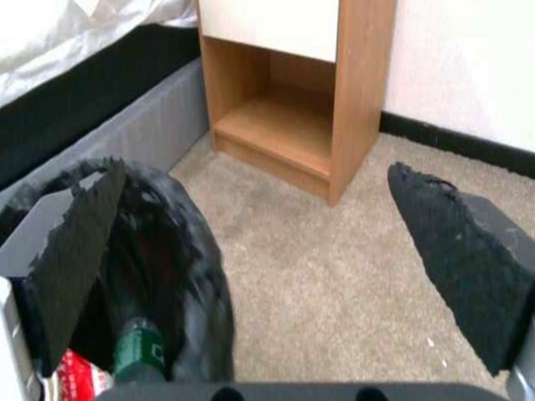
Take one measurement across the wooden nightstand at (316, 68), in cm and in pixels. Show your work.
True size ≈ 48.9 cm
Edges: (203, 68), (387, 68)
Size in pixels = 387 − 203 = 184 px
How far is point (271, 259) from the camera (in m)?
0.71
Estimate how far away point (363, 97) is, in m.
0.78
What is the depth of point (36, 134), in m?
0.68
